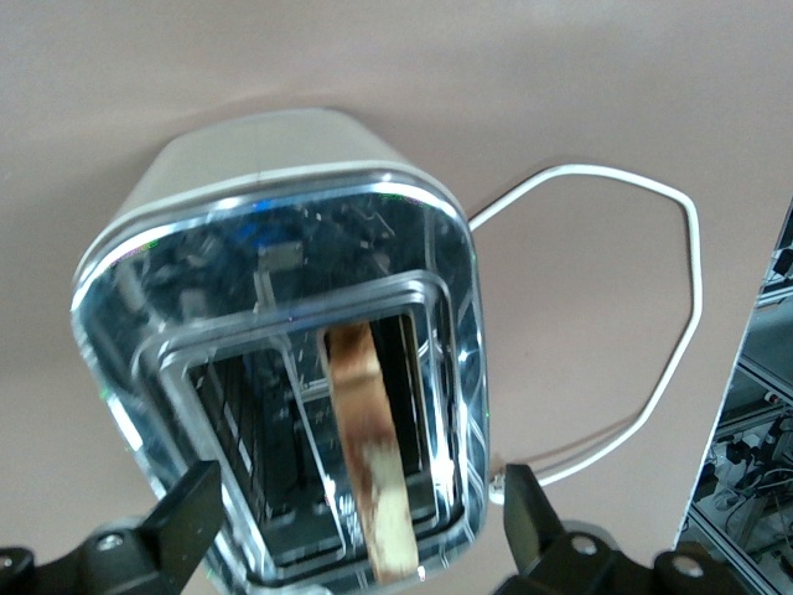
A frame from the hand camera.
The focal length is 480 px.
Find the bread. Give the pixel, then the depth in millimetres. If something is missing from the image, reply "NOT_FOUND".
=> (366, 448), 193 mm
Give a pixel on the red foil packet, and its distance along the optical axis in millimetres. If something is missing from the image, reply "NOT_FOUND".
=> NOT_FOUND
